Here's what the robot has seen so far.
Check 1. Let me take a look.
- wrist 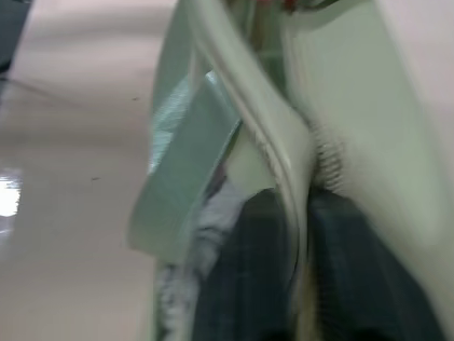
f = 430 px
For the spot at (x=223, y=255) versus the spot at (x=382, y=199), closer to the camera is the spot at (x=223, y=255).
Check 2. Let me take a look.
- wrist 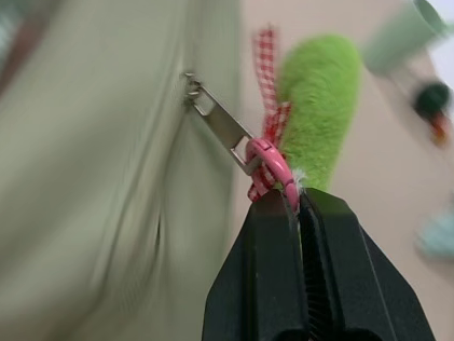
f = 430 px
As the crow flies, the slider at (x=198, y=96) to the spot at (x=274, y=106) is 0.026 metres.
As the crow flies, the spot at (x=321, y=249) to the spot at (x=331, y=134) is 0.048 metres.
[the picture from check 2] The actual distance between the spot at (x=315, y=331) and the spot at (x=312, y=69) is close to 0.071 metres.
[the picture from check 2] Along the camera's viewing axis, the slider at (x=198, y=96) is 0.135 metres out.
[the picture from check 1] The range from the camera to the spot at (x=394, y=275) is 0.067 metres.
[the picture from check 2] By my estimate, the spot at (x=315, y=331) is 0.070 metres from the camera.
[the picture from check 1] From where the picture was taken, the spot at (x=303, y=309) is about 0.078 metres away.
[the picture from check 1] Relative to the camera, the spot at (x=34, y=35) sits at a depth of 0.419 metres.
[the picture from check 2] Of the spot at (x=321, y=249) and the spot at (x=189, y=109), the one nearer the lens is the spot at (x=321, y=249).
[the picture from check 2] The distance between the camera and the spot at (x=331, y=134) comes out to 0.113 metres.
